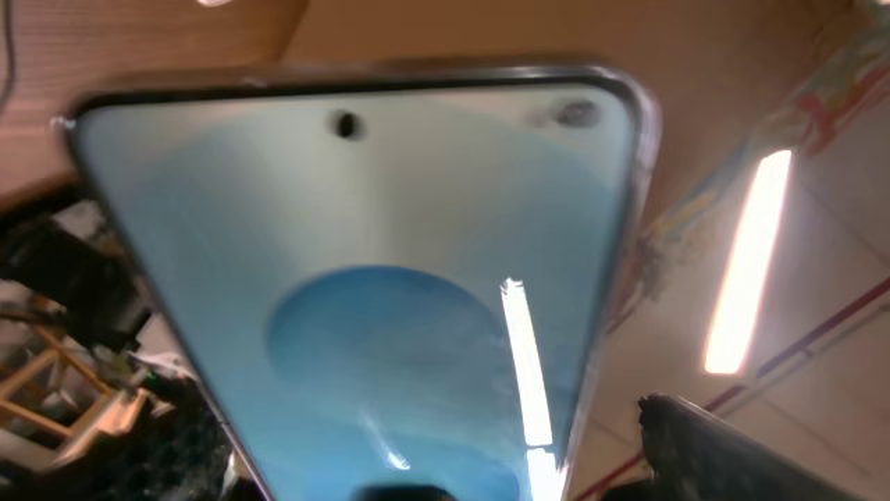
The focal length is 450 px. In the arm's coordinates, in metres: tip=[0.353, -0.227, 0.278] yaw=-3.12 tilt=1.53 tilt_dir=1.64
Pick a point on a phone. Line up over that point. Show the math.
Phone: at (371, 217)
Going straight down, the gripper lands at: (283, 325)
Offset right in the picture ≈ 0.031 m
Offset up in the picture ≈ 0.007 m
Picture right, in the arm's axes = (cos(yaw), sin(yaw)) = (cos(-3.12), sin(-3.12)) = (-1.000, -0.022)
Picture up, in the arm's axes = (-sin(yaw), cos(yaw)) = (0.022, -1.000)
Move = offset right * picture right + offset up * picture up = 0.031 * (-1.000, -0.022) + 0.007 * (0.022, -1.000) = (-0.031, -0.008) m
Target = tip + move = (0.353, -0.227) + (-0.031, -0.008) = (0.322, -0.235) m
Length of the move = sqrt((-0.031)^2 + (-0.008)^2) = 0.032 m
Lined up to begin with (within 0.02 m)? 0.032 >= 0.02, so no
